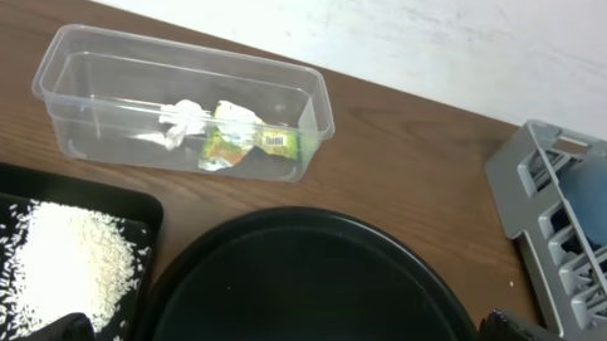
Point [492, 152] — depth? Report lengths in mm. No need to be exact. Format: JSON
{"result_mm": 720}
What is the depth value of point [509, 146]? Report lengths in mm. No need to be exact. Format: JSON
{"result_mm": 644}
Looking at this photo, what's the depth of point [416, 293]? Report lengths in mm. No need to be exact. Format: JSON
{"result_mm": 477}
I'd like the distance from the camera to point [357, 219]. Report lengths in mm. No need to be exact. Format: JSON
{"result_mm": 506}
